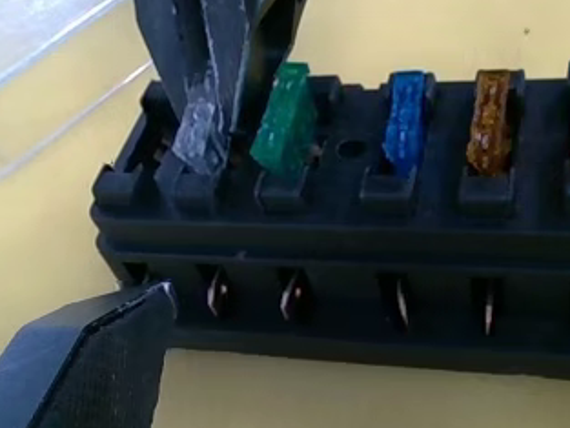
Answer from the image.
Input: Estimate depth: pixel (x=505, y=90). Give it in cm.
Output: ~11.5 cm
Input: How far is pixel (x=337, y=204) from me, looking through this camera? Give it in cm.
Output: ~11.4 cm
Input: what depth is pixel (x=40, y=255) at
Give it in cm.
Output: ~16.6 cm
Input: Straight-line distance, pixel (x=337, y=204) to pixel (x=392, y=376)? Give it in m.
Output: ~0.034 m
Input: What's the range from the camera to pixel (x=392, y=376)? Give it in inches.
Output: ~4.9 in
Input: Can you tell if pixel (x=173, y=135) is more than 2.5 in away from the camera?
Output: yes
